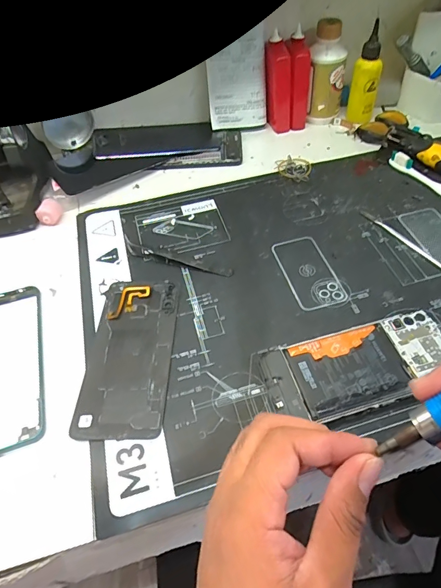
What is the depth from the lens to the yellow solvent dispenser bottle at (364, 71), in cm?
52.8
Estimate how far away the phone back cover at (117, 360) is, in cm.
34.2
